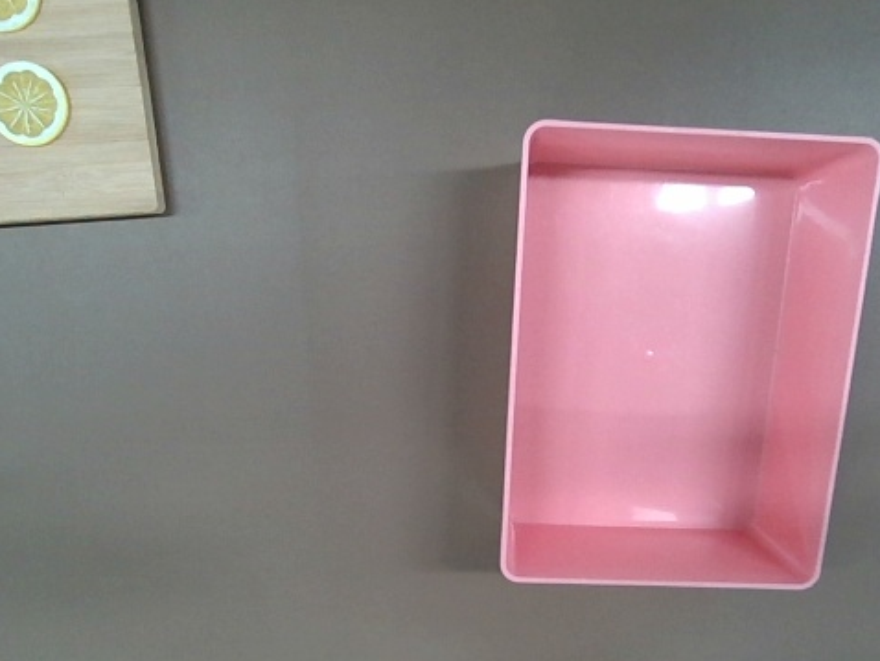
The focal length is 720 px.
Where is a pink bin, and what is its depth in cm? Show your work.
Location: (816, 354)
Edge pixels: (678, 585), (703, 131)
Apparent size = sqrt((703 - 678)^2 + (585 - 131)^2) = 455 px
Actual size ≈ 32.6 cm
Depth = focal length * actual size / apparent size = 720 * 32.6 / 455 = 51.6 cm
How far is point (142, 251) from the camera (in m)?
0.568
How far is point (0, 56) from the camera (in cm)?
52.1
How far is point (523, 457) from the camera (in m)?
0.614
